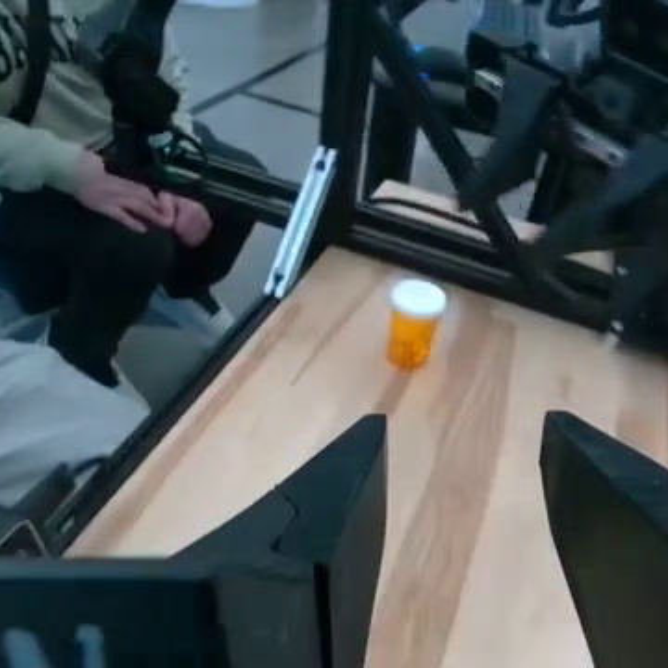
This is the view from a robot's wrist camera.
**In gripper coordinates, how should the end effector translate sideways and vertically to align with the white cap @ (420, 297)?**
0.2 cm left; 8.8 cm down

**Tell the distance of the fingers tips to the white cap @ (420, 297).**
39.0 cm

